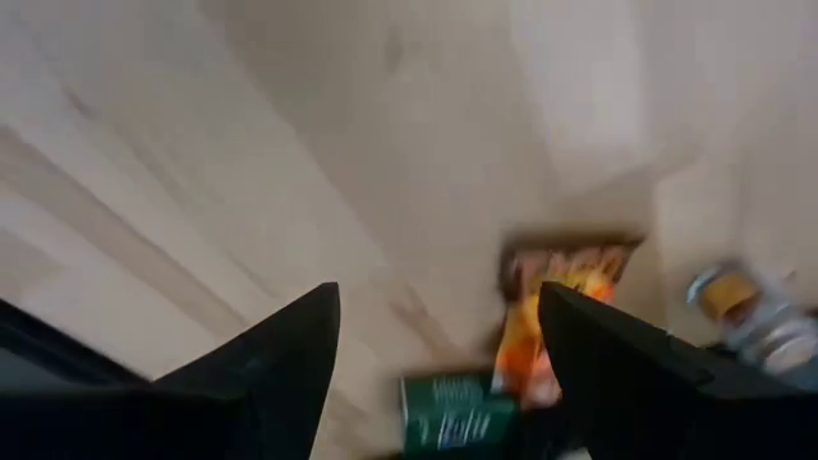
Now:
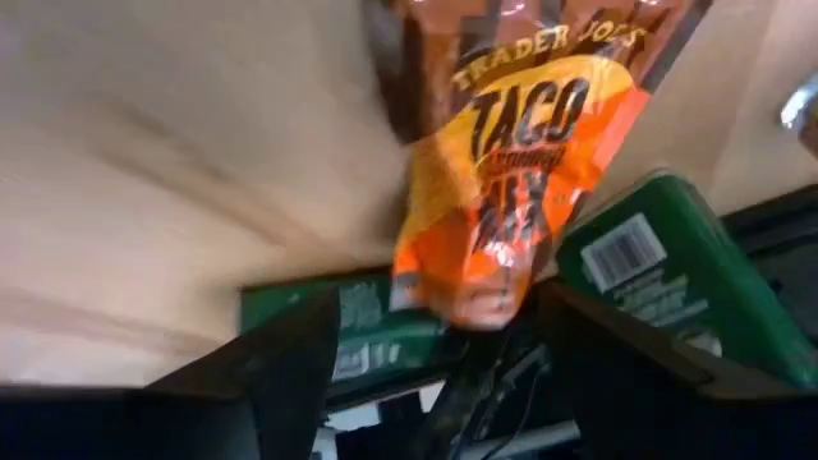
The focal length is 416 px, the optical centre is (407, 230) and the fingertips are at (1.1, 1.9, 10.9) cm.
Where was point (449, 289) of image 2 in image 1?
[523, 385]
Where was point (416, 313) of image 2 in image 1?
[504, 399]
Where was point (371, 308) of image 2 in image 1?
[479, 392]
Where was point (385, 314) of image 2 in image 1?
[485, 397]
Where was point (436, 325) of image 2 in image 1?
[514, 404]
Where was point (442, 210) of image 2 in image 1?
[522, 336]
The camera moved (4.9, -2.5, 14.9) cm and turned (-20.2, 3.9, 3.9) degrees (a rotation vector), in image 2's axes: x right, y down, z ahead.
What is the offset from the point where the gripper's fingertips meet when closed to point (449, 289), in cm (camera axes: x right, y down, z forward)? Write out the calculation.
In image 1: (523, 385)
Lens distortion: small
With the camera's turn undone = (523, 385) rotated by (20.2, -3.9, -3.9) degrees = (491, 224)
Shift in y = 224 − 289 = -65 px
Pixels from centre = 224 − 230 = -6 px
Depth = (focal length × move down − pixels from centre × move ahead) ÷ shift = (416 × (-2.5) − (-6) × 14.9) ÷ (-65) = (-1040 − (-89.4)) ÷ (-65) = -950.6 ÷ (-65) = 14.6 cm
Right of the camera = (x − centre x) × depth ÷ focal length = (449 − 407) × 14.6 ÷ 416 = 1.5 cm
Down from the camera = (y − centre y) × depth ÷ focal length = (289 − 230) × 14.6 ÷ 416 = 2.1 cm
Offset = (right, down, depth) − fingertips = (1.5, 2.1, 14.6) − (1.1, 1.9, 10.9) = (0.4, 0.2, 3.7) cm
Between the fingers? no
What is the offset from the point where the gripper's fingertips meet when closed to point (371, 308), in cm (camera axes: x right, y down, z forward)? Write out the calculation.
In image 1: (479, 392)
Lens distortion: small
With the camera's turn undone = (479, 392) rotated by (20.2, -3.9, -3.9) degrees = (451, 233)
Shift in x = 451 − 371 = 80 px
Pixels from centre = 451 − 407 = 44 px
Depth = (focal length × move right − pixels from centre × move ahead) ÷ shift = (416 × 4.9 − 44 × 14.9) ÷ 80 = (2038.4 − 655.6) ÷ 80 = 1382.8 ÷ 80 = 17.3 cm
Right of the camera = (x − centre x) × depth ÷ focal length = (371 − 407) × 17.3 ÷ 416 = -1.5 cm
Down from the camera = (y − centre y) × depth ÷ focal length = (308 − 230) × 17.3 ÷ 416 = 3.2 cm
Offset = (right, down, depth) − fingertips = (-1.5, 3.2, 17.3) − (1.1, 1.9, 10.9) = (-2.6, 1.3, 6.4) cm
Between the fingers? no
